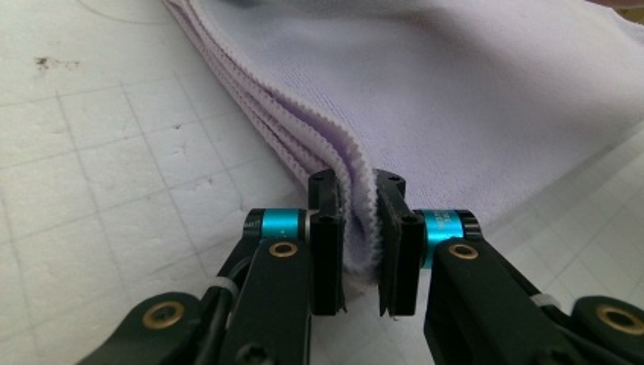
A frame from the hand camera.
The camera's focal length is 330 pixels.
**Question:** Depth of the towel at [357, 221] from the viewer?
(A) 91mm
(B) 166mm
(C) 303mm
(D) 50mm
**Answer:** A

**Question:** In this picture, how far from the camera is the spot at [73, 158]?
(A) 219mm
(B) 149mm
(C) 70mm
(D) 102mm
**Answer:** D

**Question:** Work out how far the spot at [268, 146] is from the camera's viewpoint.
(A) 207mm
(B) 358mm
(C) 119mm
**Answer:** C

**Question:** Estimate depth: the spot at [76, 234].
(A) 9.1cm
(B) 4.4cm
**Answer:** A

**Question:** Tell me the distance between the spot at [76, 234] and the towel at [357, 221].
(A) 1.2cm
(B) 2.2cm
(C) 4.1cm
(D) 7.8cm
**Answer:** D

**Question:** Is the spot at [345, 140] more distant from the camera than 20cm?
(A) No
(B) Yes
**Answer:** A

